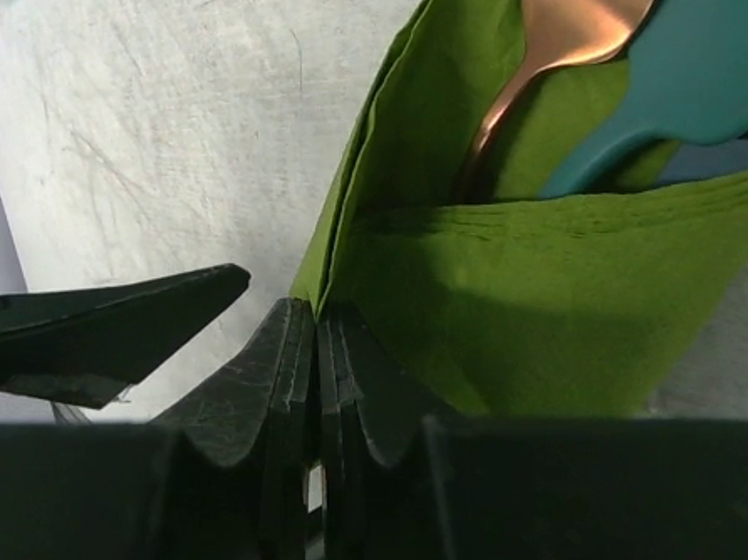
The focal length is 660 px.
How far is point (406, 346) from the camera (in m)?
0.147
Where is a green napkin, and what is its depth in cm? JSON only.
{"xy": [525, 304], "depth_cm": 12.6}
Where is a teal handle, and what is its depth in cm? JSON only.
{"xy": [621, 133], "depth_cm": 11.0}
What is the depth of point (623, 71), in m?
0.113
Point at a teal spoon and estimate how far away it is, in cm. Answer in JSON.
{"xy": [722, 47], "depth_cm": 9.4}
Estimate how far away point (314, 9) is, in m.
0.182
